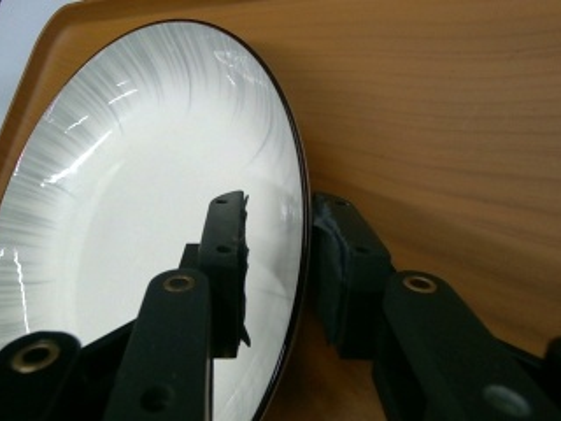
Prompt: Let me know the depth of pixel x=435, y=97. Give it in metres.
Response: 0.116 m

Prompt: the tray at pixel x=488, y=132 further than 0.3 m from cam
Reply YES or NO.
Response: NO

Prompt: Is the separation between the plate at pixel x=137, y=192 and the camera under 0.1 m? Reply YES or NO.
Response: NO

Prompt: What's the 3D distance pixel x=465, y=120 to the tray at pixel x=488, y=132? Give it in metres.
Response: 0.007 m

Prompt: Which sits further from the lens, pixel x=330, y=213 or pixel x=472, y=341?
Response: pixel x=330, y=213

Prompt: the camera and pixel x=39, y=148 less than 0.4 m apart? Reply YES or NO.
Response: YES

